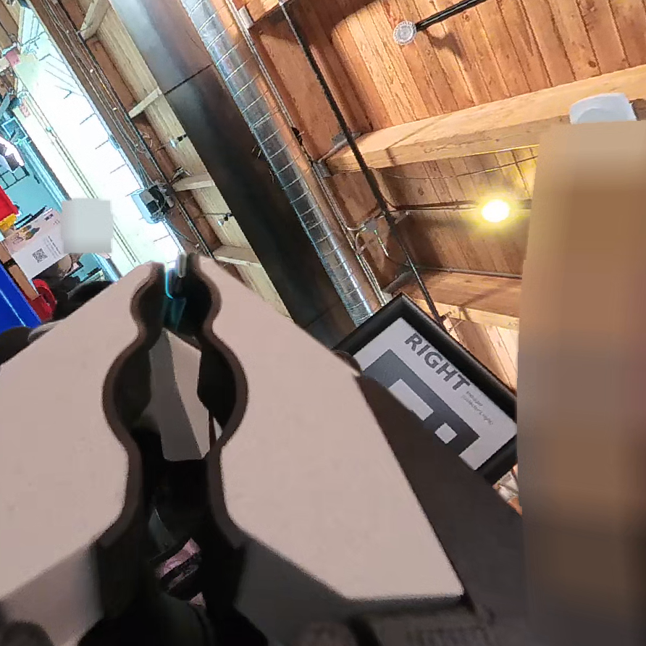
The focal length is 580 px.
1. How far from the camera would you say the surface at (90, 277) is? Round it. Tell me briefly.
Roughly 4.6 metres from the viewpoint.
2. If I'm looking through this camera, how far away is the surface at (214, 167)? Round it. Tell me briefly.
Maybe 4.6 metres.
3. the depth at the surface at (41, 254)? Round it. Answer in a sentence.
The camera is 1.8 metres from the surface at (41, 254).
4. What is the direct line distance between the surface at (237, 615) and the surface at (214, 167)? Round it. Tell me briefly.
Best guess: 4.6 metres.
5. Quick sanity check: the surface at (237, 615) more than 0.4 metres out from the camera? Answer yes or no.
No.
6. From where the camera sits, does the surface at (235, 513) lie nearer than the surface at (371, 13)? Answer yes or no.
Yes.
